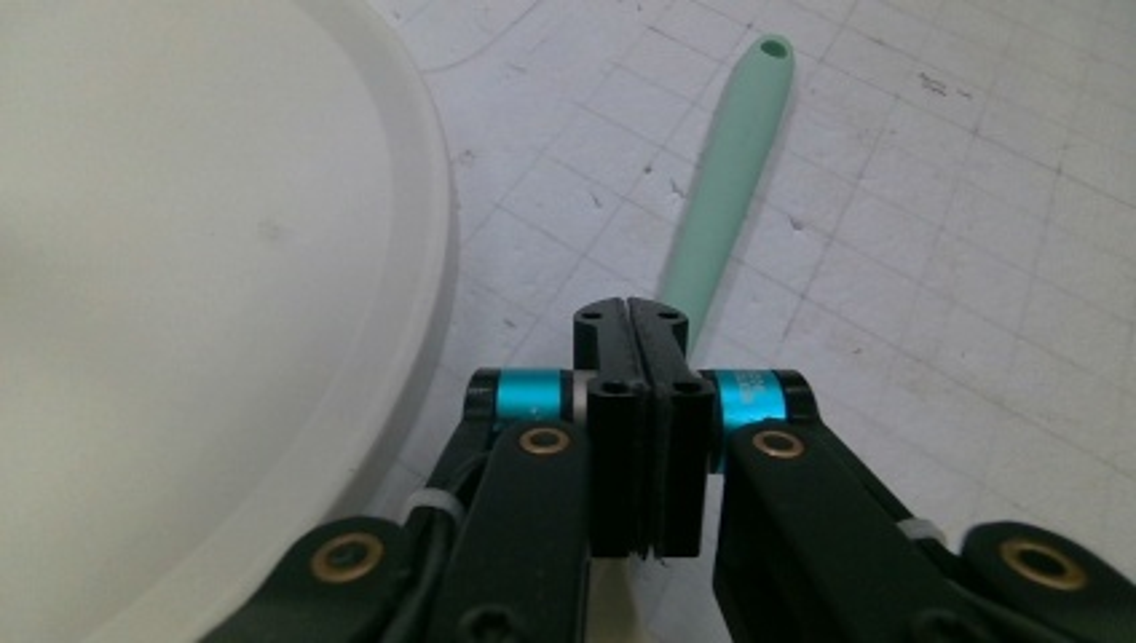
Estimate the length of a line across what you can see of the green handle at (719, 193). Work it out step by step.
Physical span ≈ 1.5 cm
Edges: (693, 184), (751, 204)
Span in pixels = √((751 - 693)² + (204 - 184)²) = 61 px
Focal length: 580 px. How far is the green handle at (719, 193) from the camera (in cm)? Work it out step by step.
Distance from the camera = focal length × physical span / span in pixels = 580 × 1.5 / 61 = 14.3 cm
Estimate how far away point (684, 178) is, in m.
0.144
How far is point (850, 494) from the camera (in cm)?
6.2
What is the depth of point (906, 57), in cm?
17.3
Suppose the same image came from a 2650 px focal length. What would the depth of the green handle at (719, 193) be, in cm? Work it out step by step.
Distance from the camera = focal length × physical span / span in pixels = 2650 × 1.5 / 61 = 65.2 cm
